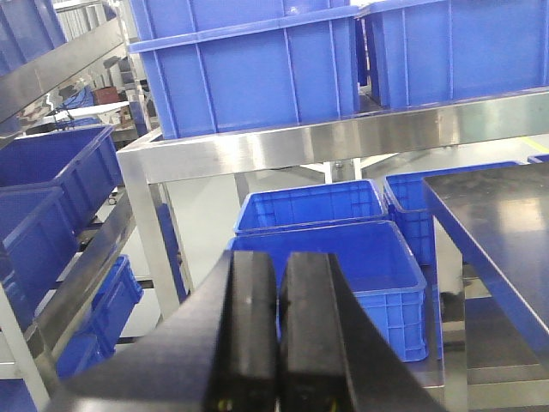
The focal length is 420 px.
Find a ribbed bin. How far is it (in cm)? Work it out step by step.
Pixel: (280, 72)
Edge pixels: (154, 95), (356, 60)
Size in the image = sqrt((356 - 154)^2 + (95 - 60)^2) = 205 px
Real size: about 31.6 cm
Distance = focal length * real size / size in the image = 420 * 31.6 / 205 = 64.7 cm
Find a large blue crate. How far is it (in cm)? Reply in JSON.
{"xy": [386, 279], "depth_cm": 106.0}
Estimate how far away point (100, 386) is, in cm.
6.0
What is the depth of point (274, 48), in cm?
62.7
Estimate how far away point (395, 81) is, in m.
0.644
